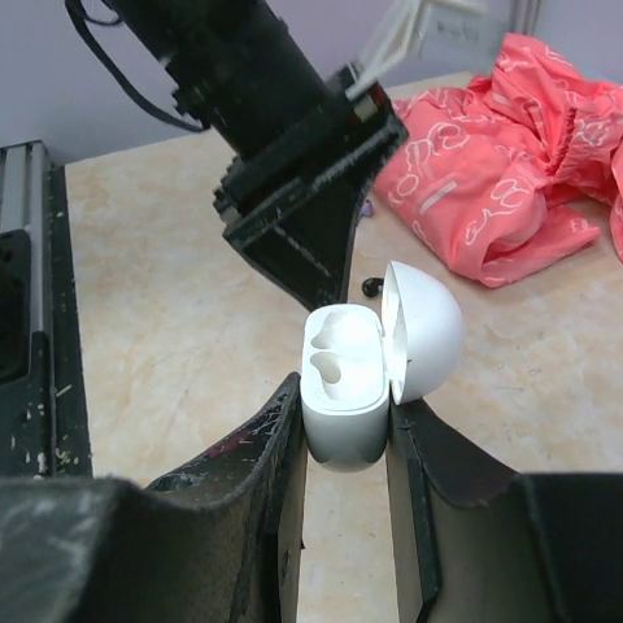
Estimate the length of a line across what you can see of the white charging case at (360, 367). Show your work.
Actual span ≈ 4.6 cm
Edges: (306, 431), (435, 280)
Span in pixels = sqrt((435 - 306)^2 + (431 - 280)^2) = 199 px
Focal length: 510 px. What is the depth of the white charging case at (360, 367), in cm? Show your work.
Depth = focal length * actual span / span in pixels = 510 * 4.6 / 199 = 11.8 cm
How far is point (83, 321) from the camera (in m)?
0.432
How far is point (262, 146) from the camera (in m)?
0.235
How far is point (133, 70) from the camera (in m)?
0.645
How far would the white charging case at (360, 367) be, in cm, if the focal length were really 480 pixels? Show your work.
Depth = focal length * actual span / span in pixels = 480 * 4.6 / 199 = 11.1 cm
